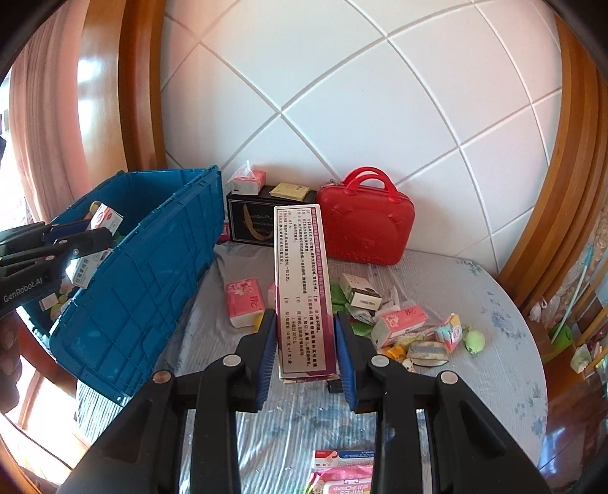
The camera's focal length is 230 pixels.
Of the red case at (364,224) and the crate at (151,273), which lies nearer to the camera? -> The crate
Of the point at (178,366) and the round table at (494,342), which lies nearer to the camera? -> The point at (178,366)
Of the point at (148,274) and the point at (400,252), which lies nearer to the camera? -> The point at (148,274)
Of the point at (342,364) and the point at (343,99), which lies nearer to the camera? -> The point at (342,364)
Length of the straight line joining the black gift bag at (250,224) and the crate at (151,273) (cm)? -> About 43.5 centimeters
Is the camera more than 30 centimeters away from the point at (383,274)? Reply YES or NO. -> YES
